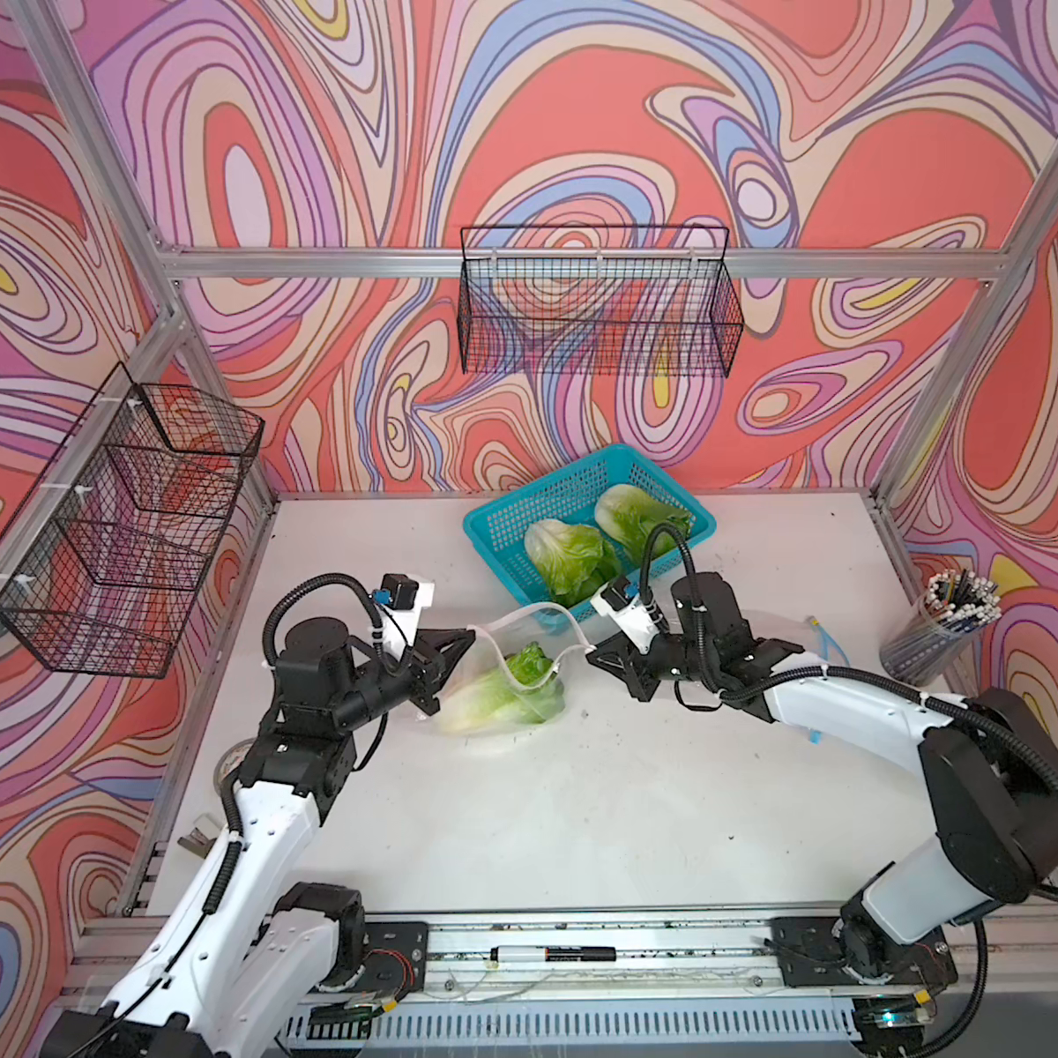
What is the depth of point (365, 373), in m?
1.069
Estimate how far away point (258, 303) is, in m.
0.967
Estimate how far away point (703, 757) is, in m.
0.905
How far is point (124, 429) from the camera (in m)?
0.799
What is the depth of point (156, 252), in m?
0.873
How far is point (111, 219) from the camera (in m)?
0.832
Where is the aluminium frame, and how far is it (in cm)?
(181, 315), 93.7 cm
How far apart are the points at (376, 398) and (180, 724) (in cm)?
60.2
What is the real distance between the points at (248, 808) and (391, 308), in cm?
73.8
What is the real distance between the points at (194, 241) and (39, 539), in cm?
48.1
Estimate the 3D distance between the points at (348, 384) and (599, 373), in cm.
42.2
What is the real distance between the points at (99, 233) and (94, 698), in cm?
58.5
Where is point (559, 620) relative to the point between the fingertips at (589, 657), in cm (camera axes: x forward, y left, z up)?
0.7, 4.0, 4.9
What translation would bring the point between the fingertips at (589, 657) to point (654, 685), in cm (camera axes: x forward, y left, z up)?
-6.6, -7.6, -2.4
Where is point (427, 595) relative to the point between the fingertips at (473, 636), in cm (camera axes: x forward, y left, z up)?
-8.6, 3.8, 5.2
